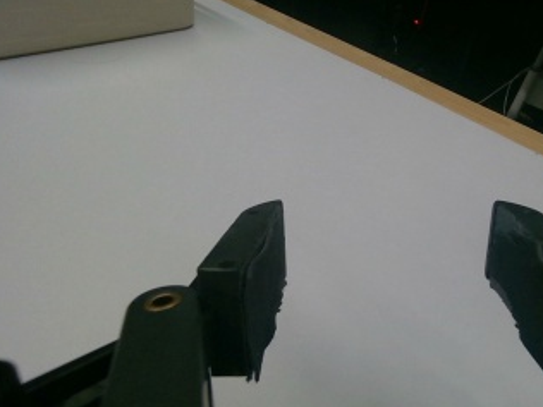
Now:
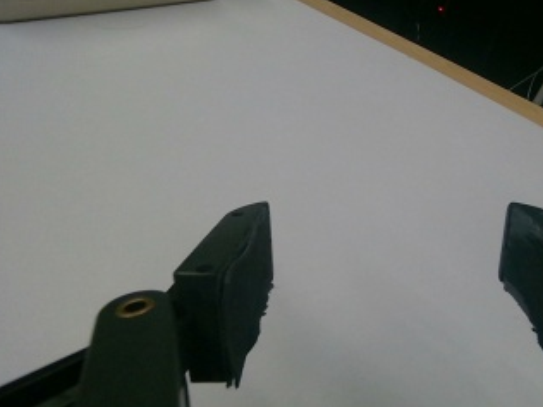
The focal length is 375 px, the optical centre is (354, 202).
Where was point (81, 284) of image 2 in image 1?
[65, 325]
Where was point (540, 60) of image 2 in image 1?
[514, 69]
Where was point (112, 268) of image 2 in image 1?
[96, 307]
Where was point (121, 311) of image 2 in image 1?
on the gripper
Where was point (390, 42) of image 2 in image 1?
[365, 62]
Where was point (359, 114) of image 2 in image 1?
[336, 137]
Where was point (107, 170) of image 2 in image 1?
[88, 208]
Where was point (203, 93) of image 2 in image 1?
[182, 125]
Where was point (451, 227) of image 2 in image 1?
[426, 246]
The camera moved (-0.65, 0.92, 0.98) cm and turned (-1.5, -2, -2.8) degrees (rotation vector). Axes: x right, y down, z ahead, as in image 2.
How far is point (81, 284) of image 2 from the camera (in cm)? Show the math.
Same point in image 1: (65, 325)
Lens distortion: small
Corrected for the turn = (65, 325) rotated by (1.5, 2, 2.8) degrees = (82, 298)
Parallax in y = 298 - 284 = 14 px
Pixels from centre = 298 - 202 = 96 px
Depth = (focal length × move down - pixels from centre × move ahead) / parallax = (375 × 0.92 - 96 × 0.98) / 14 = (345 - 94.08) / 14 = 250.92 / 14 = 17.9 cm
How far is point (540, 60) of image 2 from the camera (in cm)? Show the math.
Same point in image 1: (514, 69)
Lens distortion: small
Corrected for the turn = (514, 69) rotated by (1.5, 2, 2.8) degrees = (538, 64)
Parallax in y = 64 - 60 = 4 px, too small to triangulate
Estimated depth ≈ 152.5 cm
